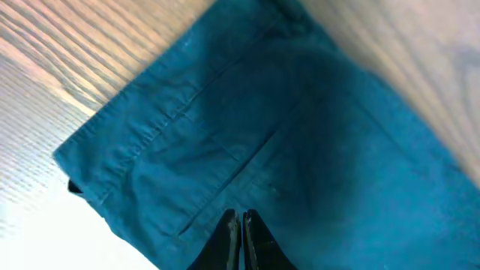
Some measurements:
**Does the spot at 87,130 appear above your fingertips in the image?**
Yes.

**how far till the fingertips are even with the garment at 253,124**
12.1 cm or so.

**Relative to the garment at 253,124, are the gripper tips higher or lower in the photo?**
In the photo, the gripper tips appear lower than the garment at 253,124.

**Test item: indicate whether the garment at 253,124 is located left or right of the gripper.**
Easy: right.

